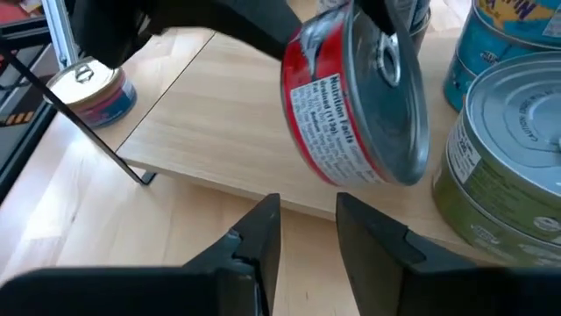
1. How far from the camera would you say the green-labelled tin at x=505, y=134 is?
Options: 4.6 inches | 2.5 inches | 1.4 inches | 8.4 inches
4.6 inches
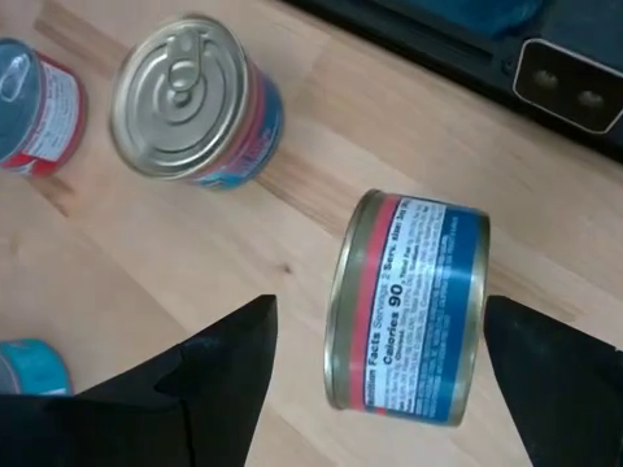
2. How far from the camera would you say the blue-red labelled can at x=16, y=367 is?
Options: 9.7 inches | 18.3 inches
9.7 inches
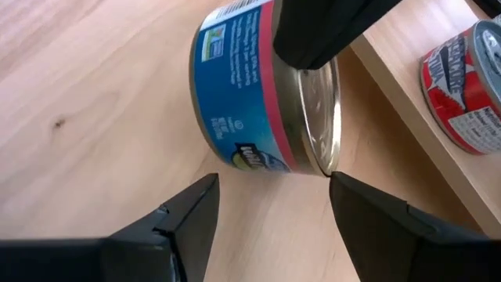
3. How far from the camera would you say the gold-lidded tin at x=267, y=105 is?
Options: 2.0 inches | 3.3 inches
3.3 inches
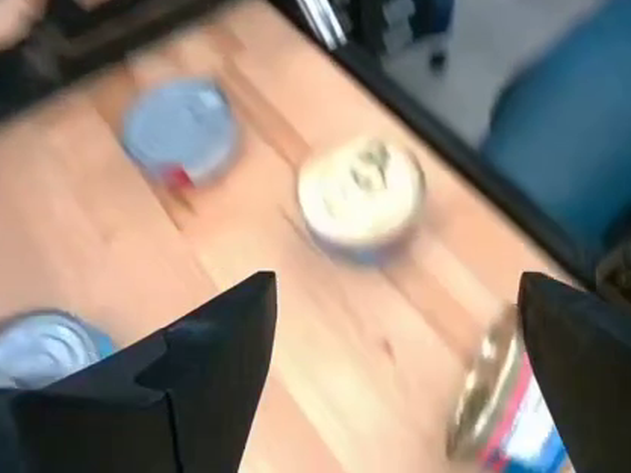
4. How far from the camera would you say the blue-and-red labelled round tin at x=503, y=435 is?
Options: 8.5 inches | 23.5 inches | 14.1 inches
8.5 inches
